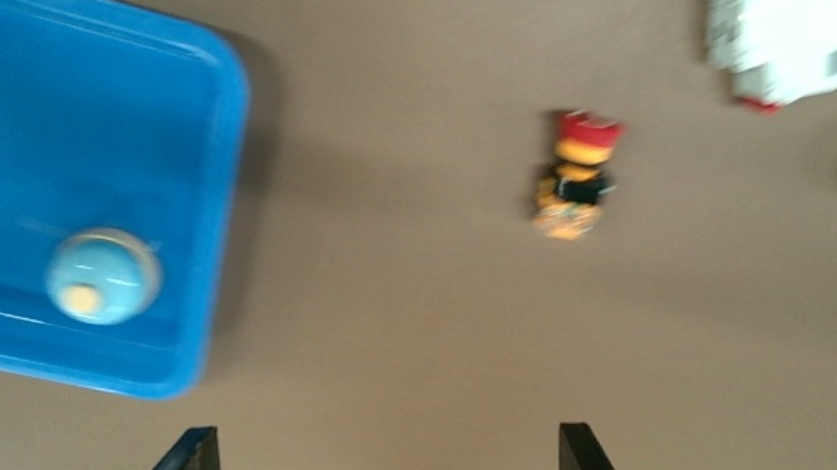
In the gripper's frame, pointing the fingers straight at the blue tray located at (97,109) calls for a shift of 0.195 metres left and 0.109 metres up.
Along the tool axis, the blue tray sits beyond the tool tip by 0.213 metres.
